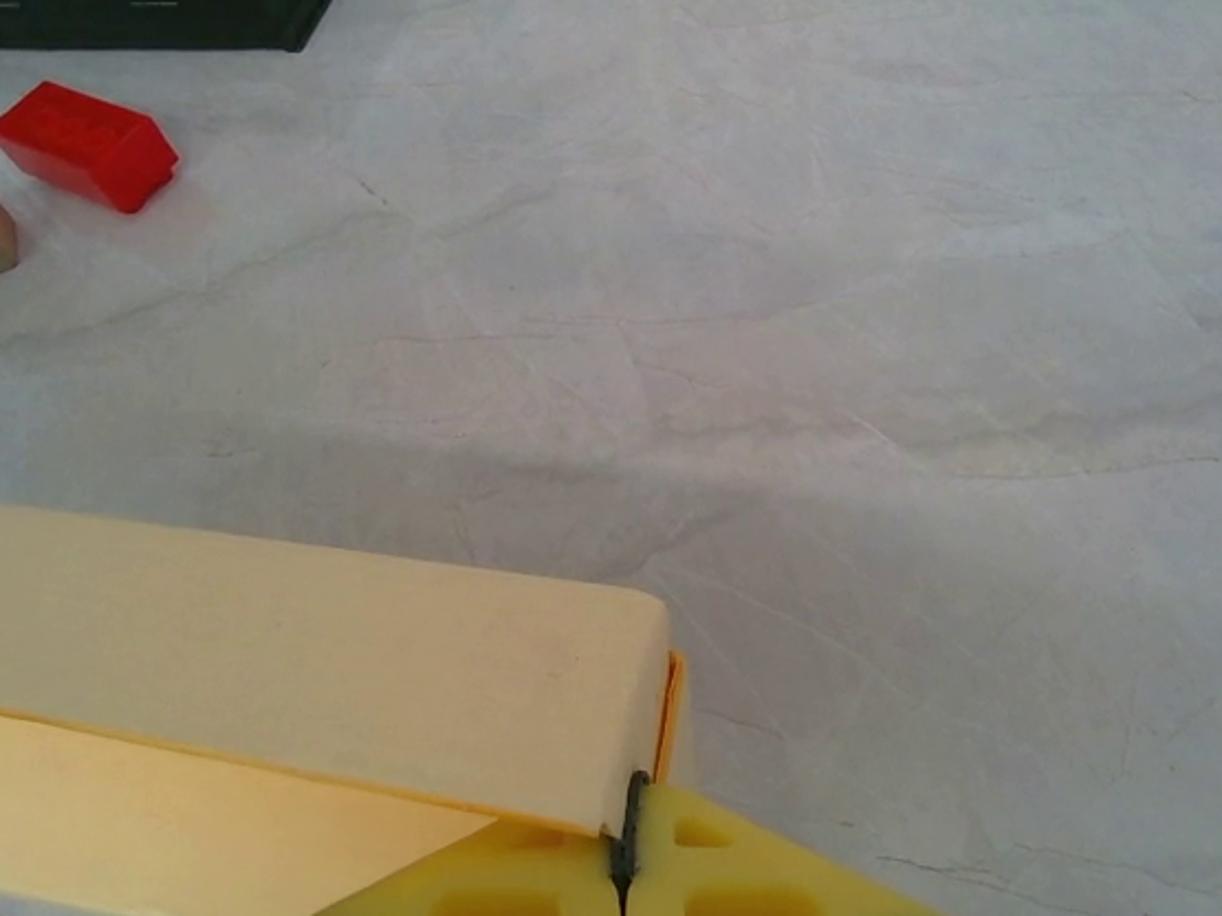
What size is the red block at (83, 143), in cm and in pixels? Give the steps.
Physical size ≈ 6.8 cm
Edges: (4, 112), (170, 178)
Size in the image = sqrt((170 - 4)^2 + (178 - 112)^2) = 179 px
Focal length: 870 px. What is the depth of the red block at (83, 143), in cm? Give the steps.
Depth = focal length * physical size / size in the image = 870 * 6.8 / 179 = 33.1 cm
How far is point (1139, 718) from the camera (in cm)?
18.8
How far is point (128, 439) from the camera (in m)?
0.271
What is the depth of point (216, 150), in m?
0.336
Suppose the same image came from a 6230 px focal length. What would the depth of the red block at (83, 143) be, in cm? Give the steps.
Depth = focal length * physical size / size in the image = 6230 * 6.8 / 179 = 236.7 cm
